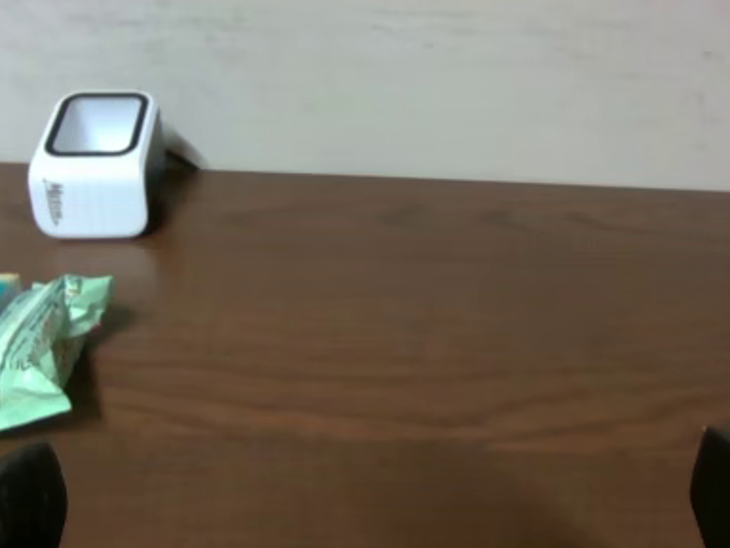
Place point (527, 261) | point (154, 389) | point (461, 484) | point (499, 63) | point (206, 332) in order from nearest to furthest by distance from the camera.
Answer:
point (461, 484)
point (154, 389)
point (206, 332)
point (527, 261)
point (499, 63)

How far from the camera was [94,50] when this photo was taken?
550 millimetres

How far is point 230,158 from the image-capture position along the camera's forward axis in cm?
59.7

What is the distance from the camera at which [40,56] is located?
1.822 ft

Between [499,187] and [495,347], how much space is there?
0.803ft

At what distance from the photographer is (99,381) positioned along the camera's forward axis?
0.35m

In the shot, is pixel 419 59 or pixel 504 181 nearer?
pixel 419 59

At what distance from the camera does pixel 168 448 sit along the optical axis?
0.31 meters

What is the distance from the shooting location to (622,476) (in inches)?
11.71

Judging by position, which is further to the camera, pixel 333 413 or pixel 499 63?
pixel 499 63

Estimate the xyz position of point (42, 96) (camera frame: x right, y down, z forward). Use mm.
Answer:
(-302, -167, 575)

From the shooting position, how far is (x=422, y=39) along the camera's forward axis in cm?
52.7

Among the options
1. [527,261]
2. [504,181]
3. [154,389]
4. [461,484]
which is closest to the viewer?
[461,484]

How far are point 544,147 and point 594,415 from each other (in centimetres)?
31.1

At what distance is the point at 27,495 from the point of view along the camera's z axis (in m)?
0.08

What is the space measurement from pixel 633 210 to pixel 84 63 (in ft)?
1.68

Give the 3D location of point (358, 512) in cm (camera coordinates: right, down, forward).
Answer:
(-0.3, 10.8, 27.9)

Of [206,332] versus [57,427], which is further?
[206,332]

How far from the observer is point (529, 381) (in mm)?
355

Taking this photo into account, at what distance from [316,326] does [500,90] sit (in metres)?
0.29

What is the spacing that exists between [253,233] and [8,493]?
0.43m

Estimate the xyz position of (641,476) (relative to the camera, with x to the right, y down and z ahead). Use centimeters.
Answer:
(13.4, 9.8, 29.8)

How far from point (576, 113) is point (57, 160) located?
1.425ft
